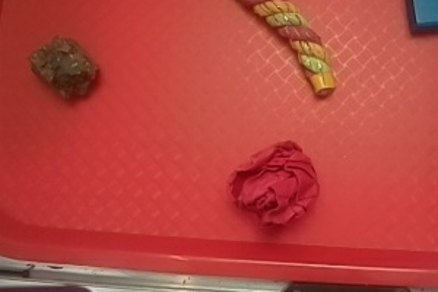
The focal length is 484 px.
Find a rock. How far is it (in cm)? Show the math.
Location: (63, 66)
Edge pixels: (42, 45), (89, 92)
Size in pixels = √((89 − 42)² + (92 − 45)²) = 66 px
Physical size ≈ 3.8 cm
Distance from the camera = focal length × physical size / size in pixels = 484 × 3.8 / 66 = 27.9 cm
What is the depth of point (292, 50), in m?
0.293
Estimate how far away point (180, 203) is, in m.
0.286
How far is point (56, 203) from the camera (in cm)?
28.7
